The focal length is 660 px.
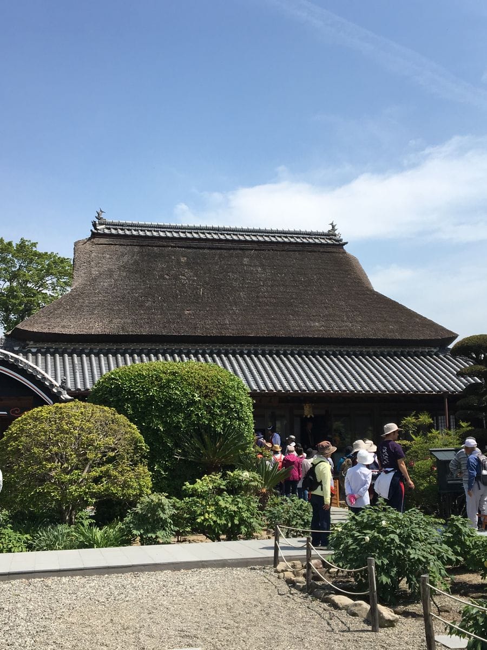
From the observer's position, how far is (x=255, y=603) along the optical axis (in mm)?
6727

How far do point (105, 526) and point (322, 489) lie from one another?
150 inches

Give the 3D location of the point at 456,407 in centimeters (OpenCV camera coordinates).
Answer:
(643, 249, 1998)

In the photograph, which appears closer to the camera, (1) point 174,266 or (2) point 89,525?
(2) point 89,525

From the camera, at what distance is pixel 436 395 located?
1973cm

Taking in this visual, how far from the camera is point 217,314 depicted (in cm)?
2044

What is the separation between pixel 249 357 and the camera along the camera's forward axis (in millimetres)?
19906

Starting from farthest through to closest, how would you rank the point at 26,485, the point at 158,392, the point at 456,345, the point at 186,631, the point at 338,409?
the point at 338,409 > the point at 456,345 > the point at 158,392 > the point at 26,485 > the point at 186,631

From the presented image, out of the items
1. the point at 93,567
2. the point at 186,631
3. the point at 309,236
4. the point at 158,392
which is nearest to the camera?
the point at 186,631

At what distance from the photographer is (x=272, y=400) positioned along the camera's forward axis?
19188 millimetres

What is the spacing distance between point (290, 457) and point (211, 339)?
6.75 metres

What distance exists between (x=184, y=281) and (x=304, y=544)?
44.5 ft

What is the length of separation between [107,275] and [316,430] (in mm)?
8248

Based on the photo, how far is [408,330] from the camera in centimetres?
2173

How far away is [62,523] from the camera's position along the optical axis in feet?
35.0

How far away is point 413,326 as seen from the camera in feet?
72.0

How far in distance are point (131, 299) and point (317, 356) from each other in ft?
19.8

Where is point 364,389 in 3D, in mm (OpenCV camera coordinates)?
(3442, 1817, 18750)

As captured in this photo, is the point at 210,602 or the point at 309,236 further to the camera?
the point at 309,236

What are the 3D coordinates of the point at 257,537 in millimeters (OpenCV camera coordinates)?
(232, 3422, 10688)

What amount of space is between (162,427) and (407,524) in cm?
613

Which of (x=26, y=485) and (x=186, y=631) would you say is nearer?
(x=186, y=631)

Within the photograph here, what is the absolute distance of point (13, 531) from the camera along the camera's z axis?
10.0m
